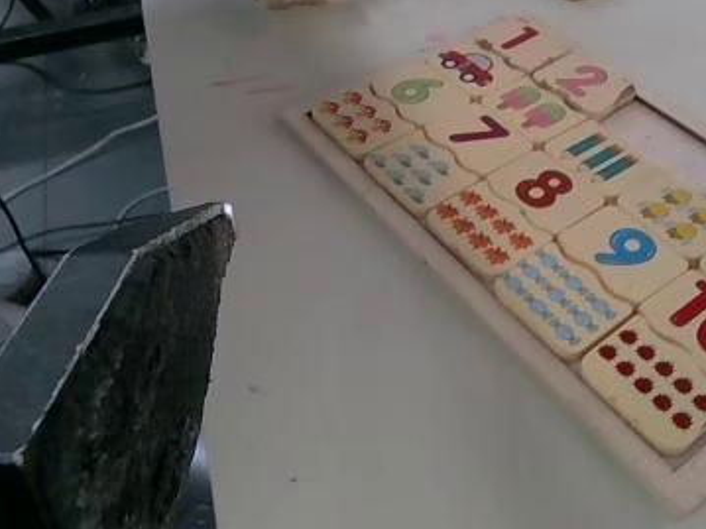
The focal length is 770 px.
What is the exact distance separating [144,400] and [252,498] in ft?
0.45

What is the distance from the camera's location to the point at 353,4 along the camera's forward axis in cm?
36.1

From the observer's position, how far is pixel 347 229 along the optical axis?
264 millimetres

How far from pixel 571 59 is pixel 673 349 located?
0.473 feet

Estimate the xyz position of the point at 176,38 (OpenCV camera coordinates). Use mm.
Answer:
(-82, -105, 354)

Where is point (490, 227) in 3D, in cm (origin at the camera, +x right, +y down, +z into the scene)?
(4.6, -1.2, 25.4)

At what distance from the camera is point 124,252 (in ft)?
0.25

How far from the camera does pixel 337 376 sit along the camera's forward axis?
0.743 feet

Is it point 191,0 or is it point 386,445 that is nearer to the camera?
point 386,445

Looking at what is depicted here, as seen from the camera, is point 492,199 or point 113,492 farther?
point 492,199

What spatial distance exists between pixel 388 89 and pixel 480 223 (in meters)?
0.08

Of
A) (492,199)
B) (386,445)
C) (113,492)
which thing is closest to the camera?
(113,492)

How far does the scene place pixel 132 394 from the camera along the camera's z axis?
0.07 meters

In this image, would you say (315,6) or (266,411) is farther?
(315,6)

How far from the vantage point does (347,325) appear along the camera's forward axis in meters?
0.24

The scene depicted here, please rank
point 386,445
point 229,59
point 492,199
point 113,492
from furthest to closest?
point 229,59, point 492,199, point 386,445, point 113,492

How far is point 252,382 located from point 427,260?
67mm

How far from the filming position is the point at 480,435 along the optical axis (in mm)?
209

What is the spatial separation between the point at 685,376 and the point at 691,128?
113 mm

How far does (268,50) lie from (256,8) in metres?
0.04

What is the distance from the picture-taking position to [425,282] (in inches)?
9.67

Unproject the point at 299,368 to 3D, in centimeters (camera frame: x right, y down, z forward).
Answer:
(-1.5, 3.0, 22.9)

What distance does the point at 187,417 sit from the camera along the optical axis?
0.09 meters
